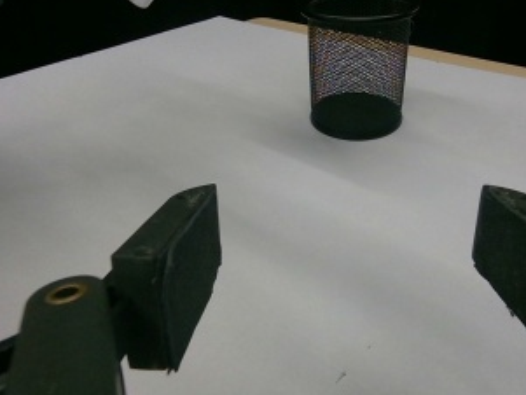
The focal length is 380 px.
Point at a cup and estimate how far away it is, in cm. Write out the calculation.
Pixel: (359, 62)
Opposite edges: (310, 66), (406, 66)
Size in pixels = 406 − 310 = 96 px
True size ≈ 7.5 cm
Depth = focal length × true size ÷ size in pixels = 380 × 7.5 ÷ 96 = 29.7 cm
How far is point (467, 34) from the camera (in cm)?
172.7
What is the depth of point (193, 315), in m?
0.077
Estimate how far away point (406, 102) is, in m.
0.372
